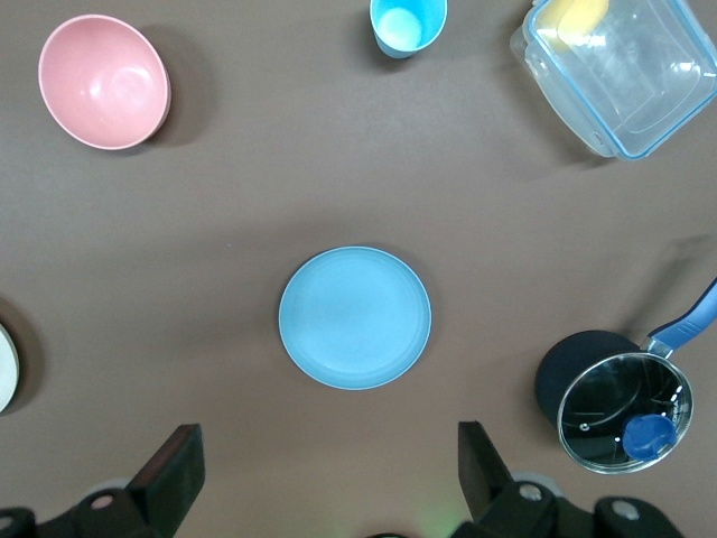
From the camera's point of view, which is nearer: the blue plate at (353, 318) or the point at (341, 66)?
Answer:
the point at (341, 66)
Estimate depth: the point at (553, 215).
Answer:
22.1 inches
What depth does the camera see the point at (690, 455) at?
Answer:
25.7 inches
